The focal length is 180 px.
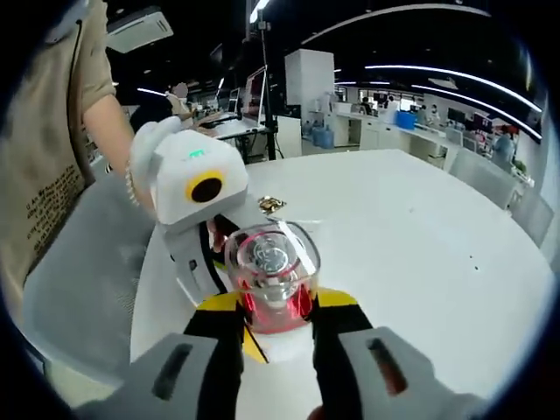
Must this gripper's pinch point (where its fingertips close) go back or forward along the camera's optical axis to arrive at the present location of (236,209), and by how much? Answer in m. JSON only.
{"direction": "forward", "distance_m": 0.026}

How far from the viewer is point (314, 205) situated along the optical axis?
42.0cm

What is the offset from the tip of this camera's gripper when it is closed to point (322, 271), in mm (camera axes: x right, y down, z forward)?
(55, 38, 133)

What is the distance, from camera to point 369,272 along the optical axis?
0.815ft

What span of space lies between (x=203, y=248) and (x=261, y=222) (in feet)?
0.180

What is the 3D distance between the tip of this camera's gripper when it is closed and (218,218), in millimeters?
85

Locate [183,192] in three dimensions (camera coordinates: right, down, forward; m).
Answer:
(-0.059, -0.011, 0.103)

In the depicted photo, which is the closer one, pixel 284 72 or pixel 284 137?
pixel 284 137

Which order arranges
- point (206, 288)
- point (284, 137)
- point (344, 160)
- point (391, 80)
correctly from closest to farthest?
point (206, 288) → point (344, 160) → point (284, 137) → point (391, 80)

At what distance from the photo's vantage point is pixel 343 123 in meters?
3.364

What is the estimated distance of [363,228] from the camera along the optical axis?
338 millimetres

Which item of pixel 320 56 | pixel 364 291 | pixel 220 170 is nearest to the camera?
pixel 220 170

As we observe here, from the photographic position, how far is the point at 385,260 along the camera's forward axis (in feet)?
0.867

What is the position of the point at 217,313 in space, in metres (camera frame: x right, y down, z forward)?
(-0.031, 0.052, 0.078)

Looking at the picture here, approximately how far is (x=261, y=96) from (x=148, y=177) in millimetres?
601

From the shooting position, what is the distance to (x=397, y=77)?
11.317 ft

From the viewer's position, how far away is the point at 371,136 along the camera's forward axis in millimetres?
2476

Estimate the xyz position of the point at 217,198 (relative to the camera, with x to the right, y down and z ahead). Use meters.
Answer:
(-0.042, -0.008, 0.121)

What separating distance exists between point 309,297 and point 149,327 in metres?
0.249

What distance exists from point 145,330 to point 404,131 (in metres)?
2.794

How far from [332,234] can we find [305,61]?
4.875 metres

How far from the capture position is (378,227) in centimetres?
33.5

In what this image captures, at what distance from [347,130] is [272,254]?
4.051m

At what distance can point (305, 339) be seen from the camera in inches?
6.84

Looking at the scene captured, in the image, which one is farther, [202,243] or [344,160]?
[344,160]

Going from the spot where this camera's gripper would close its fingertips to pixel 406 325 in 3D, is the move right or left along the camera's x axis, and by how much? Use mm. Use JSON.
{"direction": "right", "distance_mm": 156}

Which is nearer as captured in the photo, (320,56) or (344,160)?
(344,160)
